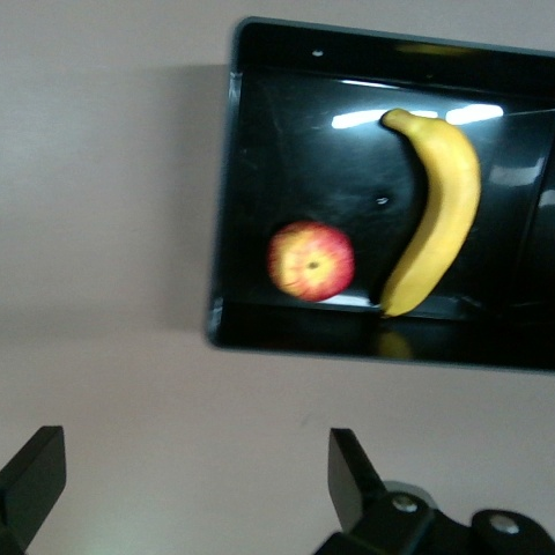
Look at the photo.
To look directly at the banana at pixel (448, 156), should a person facing the camera head-on turn left or right?
left
Sweeping your eyes right to left across the picture, which one do you see second, the apple or the banana?
the apple
